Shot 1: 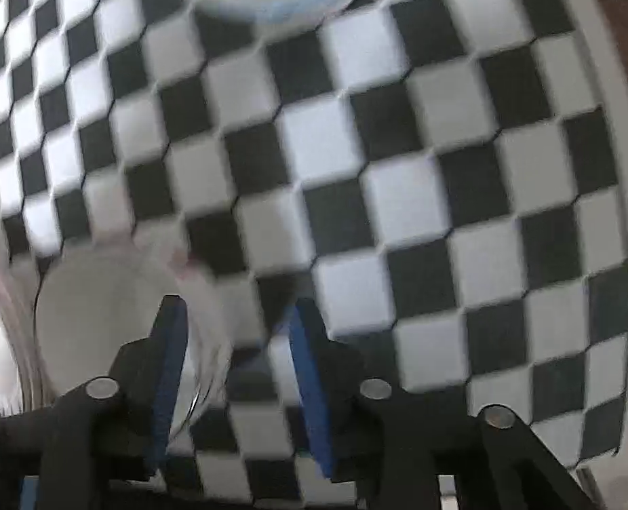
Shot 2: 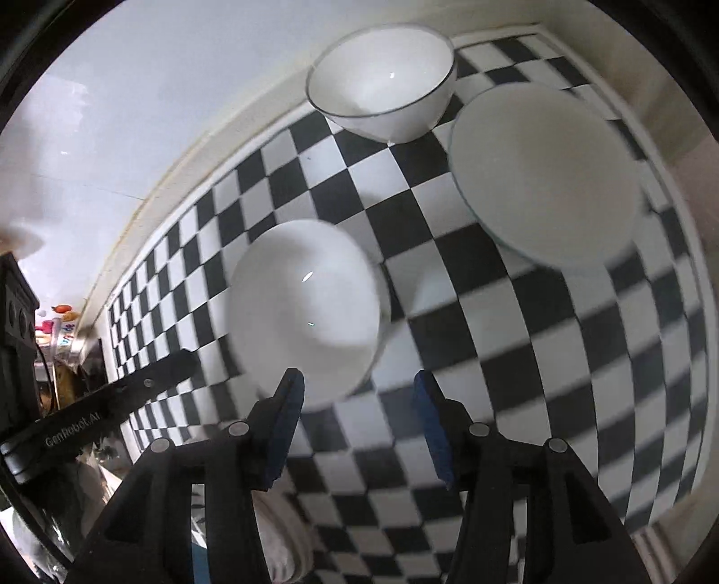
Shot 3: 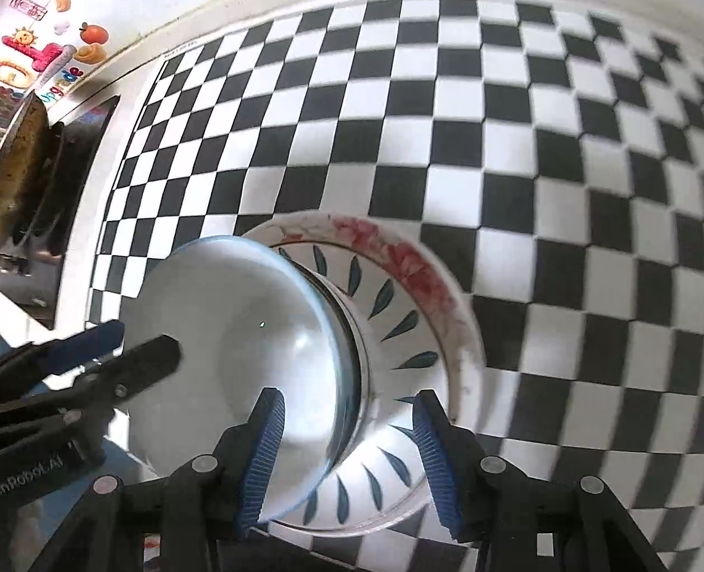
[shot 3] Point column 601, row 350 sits 15 cm from the camera.
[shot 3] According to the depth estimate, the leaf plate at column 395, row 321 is 19 cm from the camera.
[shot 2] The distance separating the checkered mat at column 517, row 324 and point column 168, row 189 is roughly 38 cm.
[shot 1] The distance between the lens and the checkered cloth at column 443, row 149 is 20 cm.
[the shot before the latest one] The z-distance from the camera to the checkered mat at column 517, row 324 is 16 cm.
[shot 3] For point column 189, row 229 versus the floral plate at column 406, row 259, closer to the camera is the floral plate at column 406, row 259.
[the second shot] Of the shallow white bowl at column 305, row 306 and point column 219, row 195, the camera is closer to the shallow white bowl at column 305, row 306.
